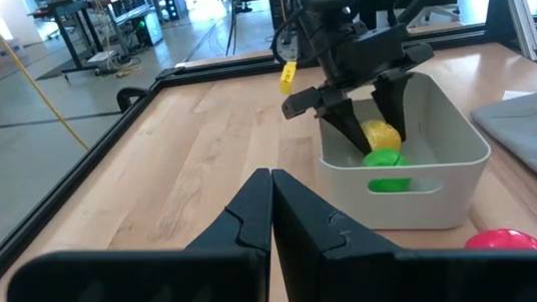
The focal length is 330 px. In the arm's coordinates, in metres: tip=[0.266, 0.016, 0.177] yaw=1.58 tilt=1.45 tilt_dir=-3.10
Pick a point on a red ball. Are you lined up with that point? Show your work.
Red ball: pixel (497, 238)
Going straight down, the gripper lands: below the image
Offset right in the image ≈ 0.152 m
Offset up in the image ≈ 0.086 m
Image right, in the arm's axes = (cos(yaw), sin(yaw)) = (cos(1.58), sin(1.58)) = (-0.009, 1.000)
Image up, in the arm's axes = (-sin(yaw), cos(yaw)) = (-1.000, -0.009)
Move = offset right × image right + offset up × image up = 0.152 × (-0.009, 1.000) + 0.086 × (-1.000, -0.009) = (-0.087, 0.151) m
New position = tip + move = (0.266, 0.016) + (-0.087, 0.151) = (0.179, 0.167) m
Distance to move = √((-0.087)² + 0.151²) = 0.174 m
Lined up (within 0.02 m)? 0.174 ≥ 0.02, so no
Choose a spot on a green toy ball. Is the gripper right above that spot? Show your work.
Green toy ball: pixel (384, 157)
Going straight down, the gripper lands: below the image
Offset right in the image ≈ 0.109 m
Offset up in the image ≈ 0.193 m
Image right, in the arm's axes = (cos(yaw), sin(yaw)) = (cos(1.58), sin(1.58)) = (-0.009, 1.000)
Image up, in the arm's axes = (-sin(yaw), cos(yaw)) = (-1.000, -0.009)
Move = offset right × image right + offset up × image up = 0.109 × (-0.009, 1.000) + 0.193 × (-1.000, -0.009) = (-0.194, 0.107) m
New position = tip + move = (0.266, 0.016) + (-0.194, 0.107) = (0.072, 0.123) m
Distance to move = √((-0.194)² + 0.107²) = 0.222 m
Lined up (within 0.02 m)? 0.222 ≥ 0.02, so no
